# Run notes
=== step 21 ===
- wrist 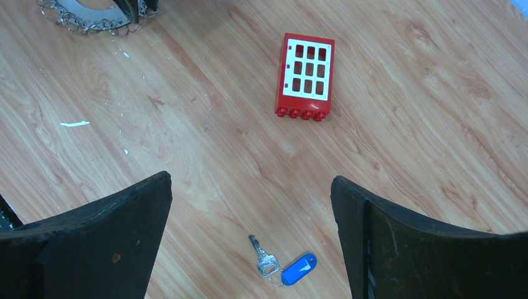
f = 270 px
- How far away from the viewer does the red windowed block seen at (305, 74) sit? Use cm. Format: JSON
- {"result_cm": 32.1}
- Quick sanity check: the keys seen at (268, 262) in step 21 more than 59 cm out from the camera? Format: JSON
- {"result": false}
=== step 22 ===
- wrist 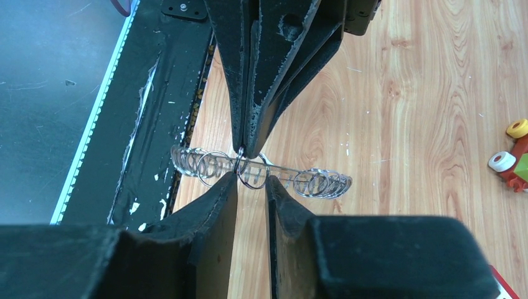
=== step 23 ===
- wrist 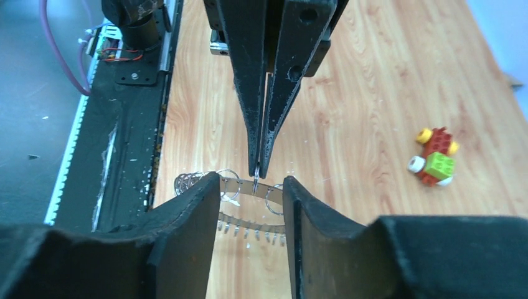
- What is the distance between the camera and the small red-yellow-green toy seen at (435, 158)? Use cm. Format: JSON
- {"result_cm": 41.8}
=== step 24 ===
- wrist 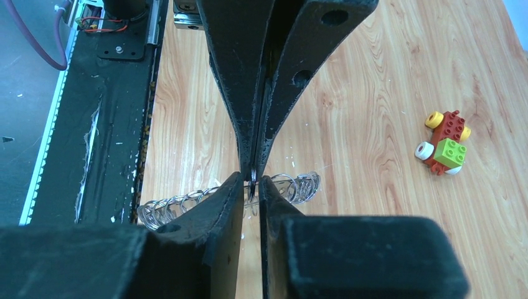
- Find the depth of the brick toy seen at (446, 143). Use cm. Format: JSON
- {"result_cm": 38.7}
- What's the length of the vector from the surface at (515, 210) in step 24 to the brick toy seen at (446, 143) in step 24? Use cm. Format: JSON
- {"result_cm": 16.8}
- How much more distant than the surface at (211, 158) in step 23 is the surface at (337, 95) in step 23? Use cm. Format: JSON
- {"result_cm": 8.2}
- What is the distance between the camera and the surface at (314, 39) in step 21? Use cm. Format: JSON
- {"result_cm": 32.8}
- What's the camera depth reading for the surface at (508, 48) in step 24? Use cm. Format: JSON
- {"result_cm": 53.8}
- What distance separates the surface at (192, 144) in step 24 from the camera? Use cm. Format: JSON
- {"result_cm": 38.8}
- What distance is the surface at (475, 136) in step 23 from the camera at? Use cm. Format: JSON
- {"result_cm": 50.4}
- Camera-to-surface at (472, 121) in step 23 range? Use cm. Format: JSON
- {"result_cm": 52.0}
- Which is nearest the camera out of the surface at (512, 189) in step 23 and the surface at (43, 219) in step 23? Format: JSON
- {"result": "surface at (43, 219) in step 23"}
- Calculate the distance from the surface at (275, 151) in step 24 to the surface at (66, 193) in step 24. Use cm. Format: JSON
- {"result_cm": 28.4}
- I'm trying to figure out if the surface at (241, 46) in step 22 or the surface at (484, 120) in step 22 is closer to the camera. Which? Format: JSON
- {"result": "surface at (241, 46) in step 22"}
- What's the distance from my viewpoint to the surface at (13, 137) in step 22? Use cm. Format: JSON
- {"result_cm": 33.9}
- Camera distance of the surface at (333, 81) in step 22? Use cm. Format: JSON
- {"result_cm": 39.4}
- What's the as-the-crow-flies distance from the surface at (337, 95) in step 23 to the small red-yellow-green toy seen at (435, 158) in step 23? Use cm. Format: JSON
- {"result_cm": 19.5}
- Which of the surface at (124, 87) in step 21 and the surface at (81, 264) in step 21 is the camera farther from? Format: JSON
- {"result": "surface at (124, 87) in step 21"}
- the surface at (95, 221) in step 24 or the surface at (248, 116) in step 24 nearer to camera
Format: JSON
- {"result": "surface at (248, 116) in step 24"}
